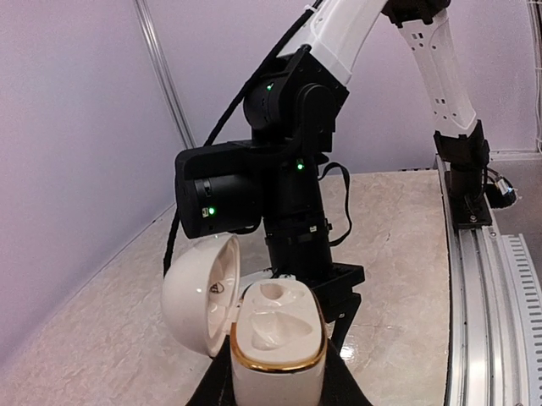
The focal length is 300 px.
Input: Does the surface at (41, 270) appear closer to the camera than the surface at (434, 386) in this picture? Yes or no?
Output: no
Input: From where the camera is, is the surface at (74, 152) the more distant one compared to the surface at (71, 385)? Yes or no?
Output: yes
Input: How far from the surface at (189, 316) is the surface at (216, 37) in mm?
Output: ~825mm
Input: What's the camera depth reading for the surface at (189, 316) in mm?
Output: ~80mm
